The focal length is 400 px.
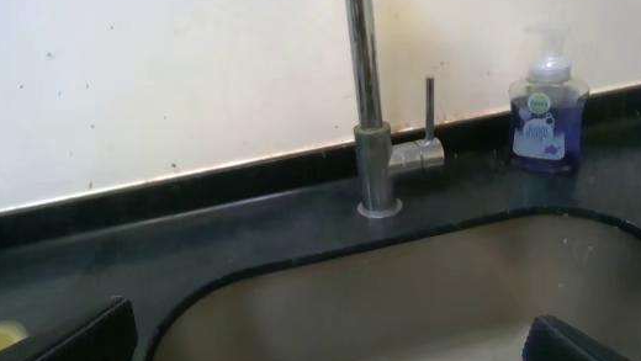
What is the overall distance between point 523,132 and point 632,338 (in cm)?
17.2

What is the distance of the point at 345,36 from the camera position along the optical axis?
343 mm

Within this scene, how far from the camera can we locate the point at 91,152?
1.192 feet

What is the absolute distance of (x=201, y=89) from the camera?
0.351 meters

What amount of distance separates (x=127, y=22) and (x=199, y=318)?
23.8 cm

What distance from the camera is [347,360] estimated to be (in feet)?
0.981

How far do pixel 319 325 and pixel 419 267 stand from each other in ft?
0.286

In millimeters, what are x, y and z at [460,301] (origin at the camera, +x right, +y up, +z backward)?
(109, -94, -308)

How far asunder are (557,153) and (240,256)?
0.899 feet

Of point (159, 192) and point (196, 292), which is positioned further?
point (159, 192)

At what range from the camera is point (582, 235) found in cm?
29.5

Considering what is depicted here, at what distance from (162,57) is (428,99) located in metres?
0.223

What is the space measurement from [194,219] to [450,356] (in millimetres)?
242

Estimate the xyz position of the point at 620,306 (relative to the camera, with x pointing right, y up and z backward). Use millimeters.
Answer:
(209, -88, -270)

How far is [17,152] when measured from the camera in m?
0.358

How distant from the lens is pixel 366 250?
0.295 meters

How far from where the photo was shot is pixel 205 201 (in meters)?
0.374

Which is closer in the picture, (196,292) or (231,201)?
(196,292)

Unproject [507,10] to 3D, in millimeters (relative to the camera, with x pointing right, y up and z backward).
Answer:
(162, 148, -346)

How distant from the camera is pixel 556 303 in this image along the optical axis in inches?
11.78

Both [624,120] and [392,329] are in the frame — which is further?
[624,120]
